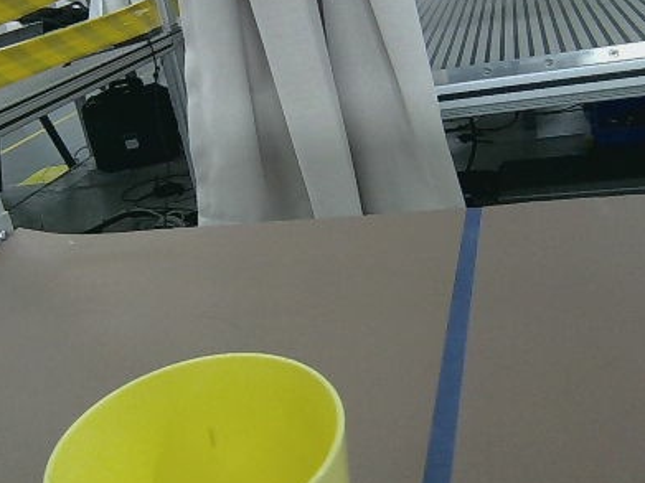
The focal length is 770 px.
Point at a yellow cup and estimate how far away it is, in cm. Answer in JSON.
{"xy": [202, 475], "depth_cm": 22.3}
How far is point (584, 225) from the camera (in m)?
0.454
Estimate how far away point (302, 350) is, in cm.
38.9
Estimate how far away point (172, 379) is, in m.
0.216
